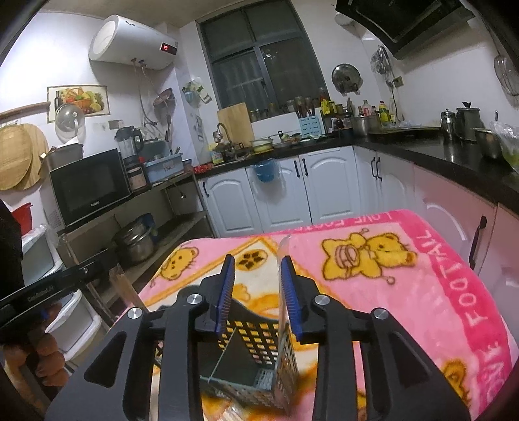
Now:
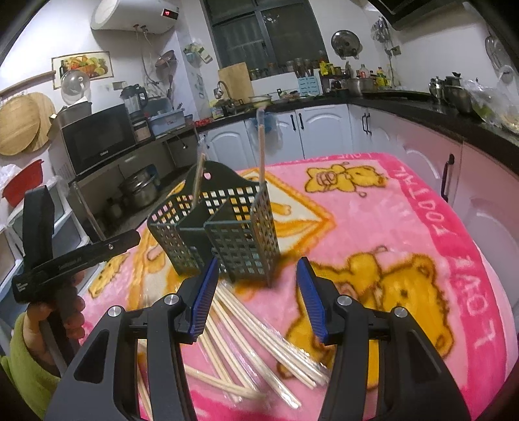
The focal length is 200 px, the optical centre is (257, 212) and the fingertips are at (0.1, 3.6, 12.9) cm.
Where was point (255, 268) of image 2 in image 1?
[272, 404]
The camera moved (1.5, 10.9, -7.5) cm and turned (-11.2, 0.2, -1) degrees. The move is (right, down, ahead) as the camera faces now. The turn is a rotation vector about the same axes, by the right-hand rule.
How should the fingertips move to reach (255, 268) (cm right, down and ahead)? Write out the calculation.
Same point in image 1: (272, 404)
Lens distortion: too large to triangulate
Estimated depth ≈ 25.4 cm
Right of the camera ≈ -0.2 cm
Down from the camera ≈ 7.3 cm
From the fingertips = (right, down, depth) − fingertips = (-0.2, 7.3, 25.4) − (0.1, 3.6, 12.9) = (-0.3, 3.7, 12.5) cm
Between the fingers? no
